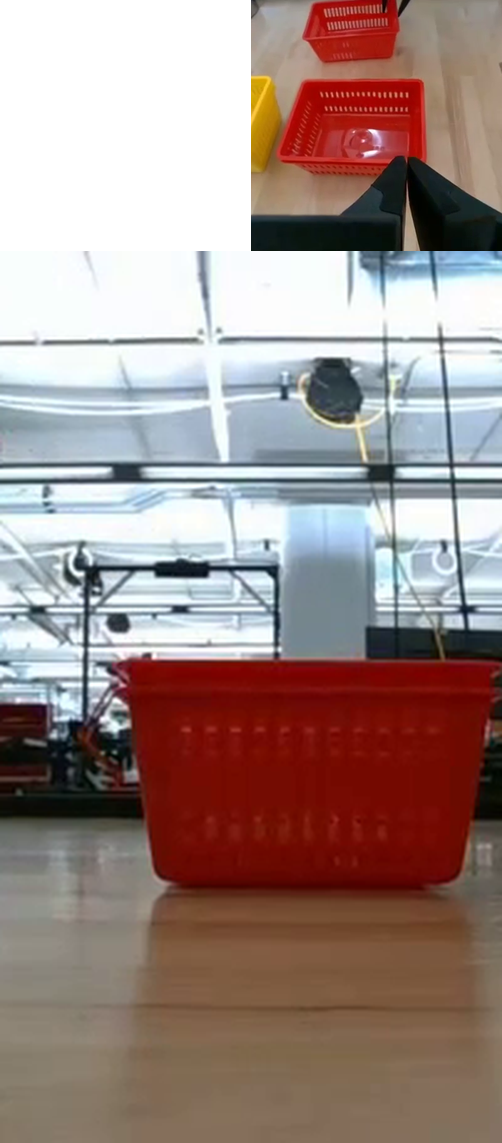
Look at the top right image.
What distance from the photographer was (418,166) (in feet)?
0.294

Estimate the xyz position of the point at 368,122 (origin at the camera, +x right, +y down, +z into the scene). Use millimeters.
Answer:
(-11, -4, 322)

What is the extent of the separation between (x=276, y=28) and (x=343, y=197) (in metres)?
0.395

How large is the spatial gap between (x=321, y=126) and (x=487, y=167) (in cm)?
22.0

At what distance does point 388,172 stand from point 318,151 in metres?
0.231

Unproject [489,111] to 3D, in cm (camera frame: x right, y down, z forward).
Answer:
(15.8, -2.0, 32.1)

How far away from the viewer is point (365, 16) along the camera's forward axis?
43.7cm

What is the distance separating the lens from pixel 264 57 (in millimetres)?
434

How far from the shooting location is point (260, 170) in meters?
0.288

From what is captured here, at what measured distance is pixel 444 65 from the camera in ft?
1.253

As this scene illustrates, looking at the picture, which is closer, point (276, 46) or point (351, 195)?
point (351, 195)

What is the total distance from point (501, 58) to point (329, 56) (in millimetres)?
288

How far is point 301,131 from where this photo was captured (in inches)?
10.95

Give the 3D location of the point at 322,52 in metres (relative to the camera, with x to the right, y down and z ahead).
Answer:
(-0.089, -0.122, 0.390)

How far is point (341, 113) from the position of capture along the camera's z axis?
1.082 ft

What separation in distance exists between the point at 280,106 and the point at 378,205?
33.6 cm

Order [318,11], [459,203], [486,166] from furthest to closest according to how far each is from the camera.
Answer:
[318,11] → [486,166] → [459,203]

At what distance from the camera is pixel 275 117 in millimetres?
312

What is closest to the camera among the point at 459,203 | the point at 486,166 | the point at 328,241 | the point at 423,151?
the point at 328,241

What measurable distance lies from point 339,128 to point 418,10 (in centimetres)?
32.3

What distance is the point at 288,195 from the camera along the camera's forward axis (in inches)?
10.92

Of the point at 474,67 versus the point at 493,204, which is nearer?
the point at 493,204

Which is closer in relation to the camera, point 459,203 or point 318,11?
point 459,203
